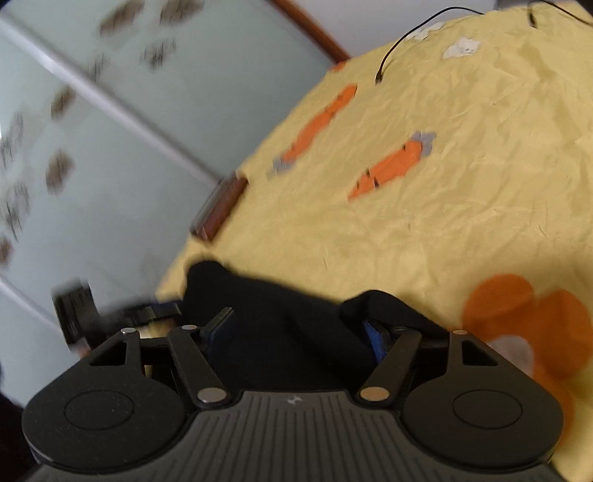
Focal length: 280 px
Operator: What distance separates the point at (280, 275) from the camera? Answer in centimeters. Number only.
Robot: 29.2
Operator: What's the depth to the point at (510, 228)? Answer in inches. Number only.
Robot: 4.8
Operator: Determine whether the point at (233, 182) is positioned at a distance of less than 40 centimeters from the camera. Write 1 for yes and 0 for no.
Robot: 0
